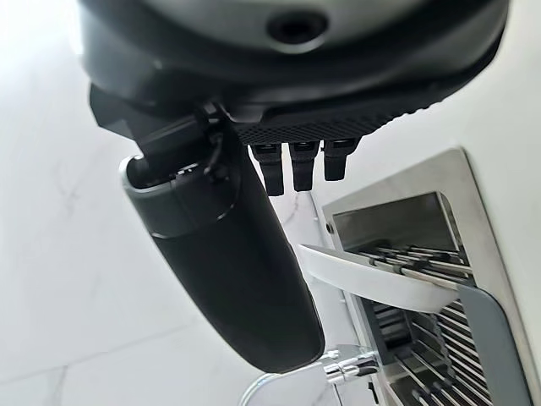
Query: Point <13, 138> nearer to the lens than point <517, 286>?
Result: No
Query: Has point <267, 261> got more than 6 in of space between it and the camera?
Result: No
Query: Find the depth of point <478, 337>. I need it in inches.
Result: 6.2 in
